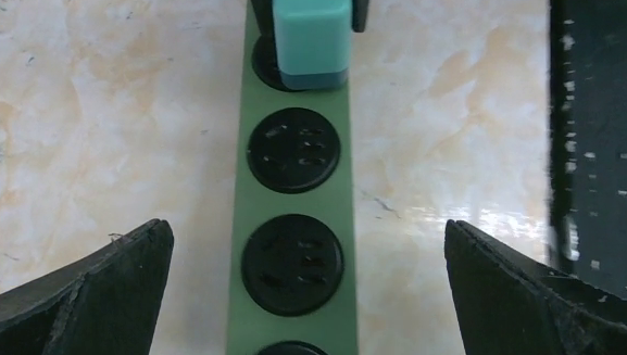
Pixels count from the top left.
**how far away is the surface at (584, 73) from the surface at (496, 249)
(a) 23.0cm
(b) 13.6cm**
(b)

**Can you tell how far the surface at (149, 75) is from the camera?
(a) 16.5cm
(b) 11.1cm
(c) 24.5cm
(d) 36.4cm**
(c)

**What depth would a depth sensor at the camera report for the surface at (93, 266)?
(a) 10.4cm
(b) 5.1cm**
(a)

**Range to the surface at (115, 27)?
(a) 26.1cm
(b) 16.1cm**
(a)

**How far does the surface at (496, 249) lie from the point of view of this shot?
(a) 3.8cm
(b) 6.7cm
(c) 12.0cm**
(c)

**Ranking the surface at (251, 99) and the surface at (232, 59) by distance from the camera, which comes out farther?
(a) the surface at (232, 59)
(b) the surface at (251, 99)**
(a)

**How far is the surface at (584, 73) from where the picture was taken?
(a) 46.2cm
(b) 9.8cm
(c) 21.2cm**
(c)

